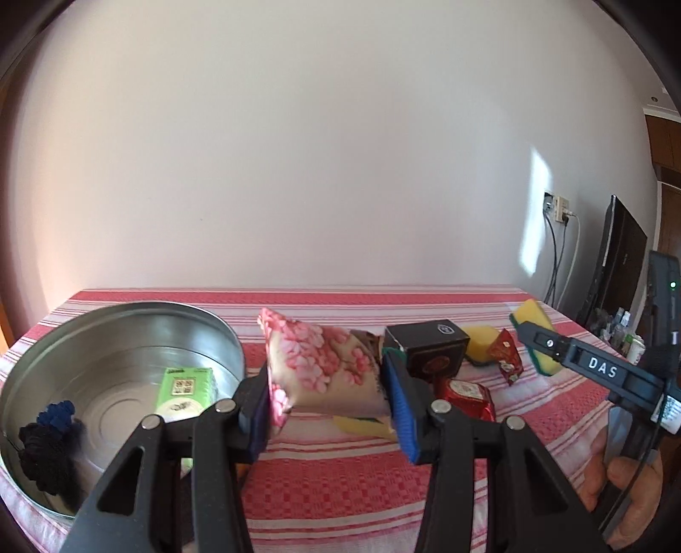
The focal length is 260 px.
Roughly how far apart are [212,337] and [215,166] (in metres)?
0.306

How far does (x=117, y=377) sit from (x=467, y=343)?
1.249 feet

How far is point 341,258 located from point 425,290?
0.183 m

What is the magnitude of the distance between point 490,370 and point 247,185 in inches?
18.13

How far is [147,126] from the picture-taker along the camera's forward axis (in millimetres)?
307

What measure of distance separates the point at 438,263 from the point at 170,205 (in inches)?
21.20

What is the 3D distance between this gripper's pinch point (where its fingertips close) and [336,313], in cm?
27.2

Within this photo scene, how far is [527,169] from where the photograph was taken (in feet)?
1.474

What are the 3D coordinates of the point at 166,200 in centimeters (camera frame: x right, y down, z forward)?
(-29.9, -16.3, 37.8)

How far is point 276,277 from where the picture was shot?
0.475 meters

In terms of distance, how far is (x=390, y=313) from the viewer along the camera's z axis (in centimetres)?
40.8

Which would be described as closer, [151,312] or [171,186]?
[151,312]

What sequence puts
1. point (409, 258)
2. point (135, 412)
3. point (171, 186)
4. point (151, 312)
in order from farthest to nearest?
point (409, 258)
point (171, 186)
point (151, 312)
point (135, 412)

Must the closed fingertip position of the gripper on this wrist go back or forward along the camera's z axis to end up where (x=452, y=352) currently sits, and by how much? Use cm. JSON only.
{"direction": "forward", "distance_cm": 9.9}

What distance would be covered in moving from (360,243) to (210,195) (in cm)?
28.4

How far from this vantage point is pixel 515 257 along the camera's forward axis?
0.538 m

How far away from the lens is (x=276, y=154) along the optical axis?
38.4 cm

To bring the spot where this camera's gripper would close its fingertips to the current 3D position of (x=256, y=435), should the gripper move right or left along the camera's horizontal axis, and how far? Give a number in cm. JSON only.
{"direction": "left", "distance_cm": 2.4}

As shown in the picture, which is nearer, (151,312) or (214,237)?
(151,312)

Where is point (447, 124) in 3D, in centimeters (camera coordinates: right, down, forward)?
(22.4, -32.4, 39.2)

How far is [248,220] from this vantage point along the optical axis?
0.423 meters

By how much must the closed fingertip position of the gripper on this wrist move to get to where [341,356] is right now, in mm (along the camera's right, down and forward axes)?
(4, -9, -30)

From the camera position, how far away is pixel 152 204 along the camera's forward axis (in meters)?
0.374

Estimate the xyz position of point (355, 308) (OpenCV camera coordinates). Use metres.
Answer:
(0.038, 0.029, 0.418)

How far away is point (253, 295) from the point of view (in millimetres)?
442

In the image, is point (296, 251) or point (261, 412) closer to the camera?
point (261, 412)

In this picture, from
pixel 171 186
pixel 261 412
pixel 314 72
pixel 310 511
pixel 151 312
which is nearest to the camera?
pixel 261 412
